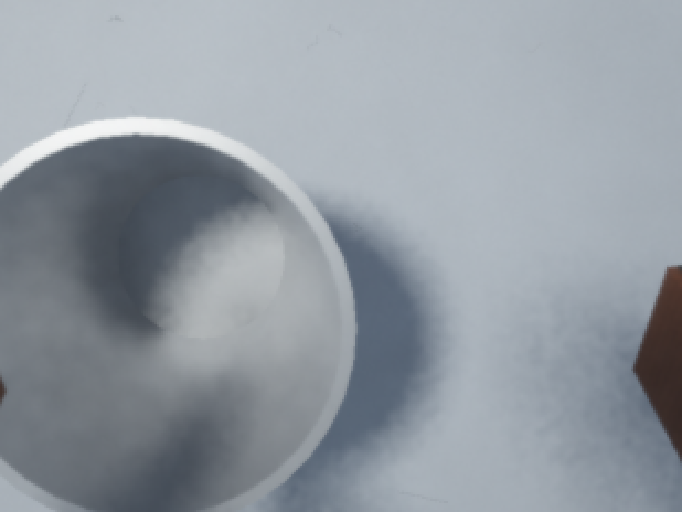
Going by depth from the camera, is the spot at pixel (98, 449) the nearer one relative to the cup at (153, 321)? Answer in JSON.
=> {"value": true}
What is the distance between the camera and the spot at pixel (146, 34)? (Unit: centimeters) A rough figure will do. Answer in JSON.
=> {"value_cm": 23}
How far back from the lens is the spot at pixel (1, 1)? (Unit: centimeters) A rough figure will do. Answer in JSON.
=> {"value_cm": 22}
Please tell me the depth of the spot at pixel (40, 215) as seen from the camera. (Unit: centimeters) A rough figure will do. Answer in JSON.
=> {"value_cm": 17}
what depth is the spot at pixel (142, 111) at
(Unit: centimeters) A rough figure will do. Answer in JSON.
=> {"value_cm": 23}
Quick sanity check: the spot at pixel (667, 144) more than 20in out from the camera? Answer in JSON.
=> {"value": false}
